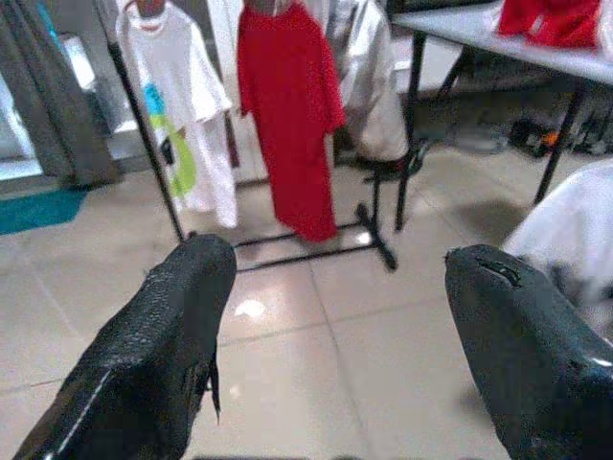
What is the depth value of the spot at pixel (141, 16)? -> about 942mm
How long would a straight line from the spot at pixel (282, 217) to the spot at pixel (311, 328) be? -> about 389mm
How far into the scene is the spot at pixel (311, 328), counting from the camera? -> about 1085mm
The spot at pixel (541, 329) further away than the spot at pixel (344, 387)? Yes or no? -> no
Which lies at a shorter distance from the camera: the spot at pixel (124, 67) or the spot at pixel (536, 426)? -> the spot at pixel (536, 426)
distance camera the spot at pixel (282, 217) -> about 1286mm
